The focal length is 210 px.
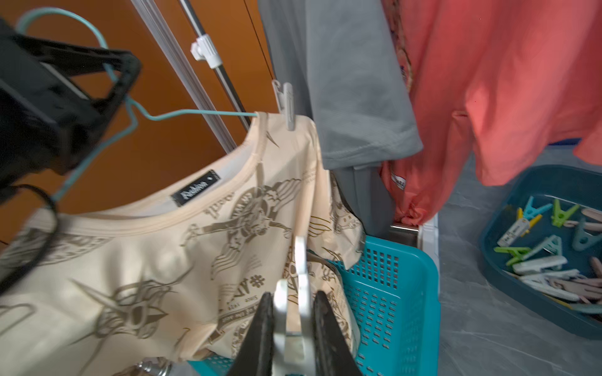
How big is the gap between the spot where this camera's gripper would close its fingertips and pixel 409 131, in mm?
136

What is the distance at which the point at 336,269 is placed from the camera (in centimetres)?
39.5

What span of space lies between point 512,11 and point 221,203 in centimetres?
26.8

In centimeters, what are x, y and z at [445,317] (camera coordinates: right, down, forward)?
(23.8, 19.6, 33.1)

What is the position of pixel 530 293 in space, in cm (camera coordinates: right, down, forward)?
(31.1, 13.5, 27.8)

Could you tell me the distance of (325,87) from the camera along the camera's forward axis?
17.4 cm

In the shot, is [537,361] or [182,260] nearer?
[182,260]

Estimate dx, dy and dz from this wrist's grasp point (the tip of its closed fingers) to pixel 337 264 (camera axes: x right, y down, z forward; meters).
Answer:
(0.084, 0.098, 0.322)

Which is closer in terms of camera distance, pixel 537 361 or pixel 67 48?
pixel 67 48

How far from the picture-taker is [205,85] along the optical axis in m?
0.80

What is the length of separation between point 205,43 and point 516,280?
0.61 metres

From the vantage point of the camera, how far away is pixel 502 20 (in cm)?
14.1

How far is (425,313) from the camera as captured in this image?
26.6 cm

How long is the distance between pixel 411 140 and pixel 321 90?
0.08m

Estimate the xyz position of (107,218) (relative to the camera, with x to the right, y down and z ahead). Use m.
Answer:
(-0.163, 0.028, 0.183)

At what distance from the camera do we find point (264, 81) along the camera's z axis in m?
0.68

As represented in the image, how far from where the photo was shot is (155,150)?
71.0cm

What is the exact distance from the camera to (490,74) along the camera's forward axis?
0.15 m

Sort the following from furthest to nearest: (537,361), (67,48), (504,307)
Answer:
(504,307), (537,361), (67,48)

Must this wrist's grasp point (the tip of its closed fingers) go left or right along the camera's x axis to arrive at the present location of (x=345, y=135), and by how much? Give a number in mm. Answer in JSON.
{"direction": "right", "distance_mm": 43}

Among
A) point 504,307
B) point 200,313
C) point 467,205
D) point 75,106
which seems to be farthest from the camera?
point 467,205

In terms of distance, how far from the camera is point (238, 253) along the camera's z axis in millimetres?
253

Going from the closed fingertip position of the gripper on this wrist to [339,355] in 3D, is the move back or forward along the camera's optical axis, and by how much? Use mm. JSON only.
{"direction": "back", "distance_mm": 34}

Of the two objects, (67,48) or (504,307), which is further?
(504,307)

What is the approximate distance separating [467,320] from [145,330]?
1.398ft

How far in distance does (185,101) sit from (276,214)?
0.72 meters

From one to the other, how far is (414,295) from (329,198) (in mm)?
189
